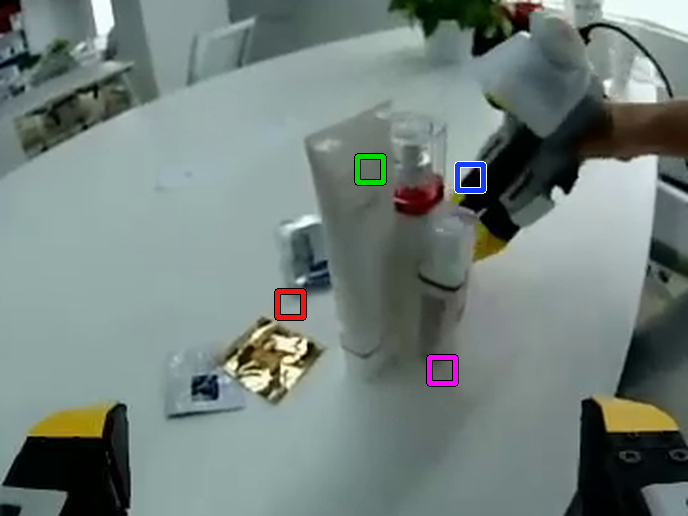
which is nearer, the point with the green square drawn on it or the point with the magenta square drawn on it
The point with the green square drawn on it.

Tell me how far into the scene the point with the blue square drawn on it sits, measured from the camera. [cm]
It's about 32.2 cm away.

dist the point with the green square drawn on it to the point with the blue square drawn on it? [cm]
Estimated: 16.2 cm.

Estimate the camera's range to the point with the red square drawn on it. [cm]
It's roughly 34.8 cm from the lens.

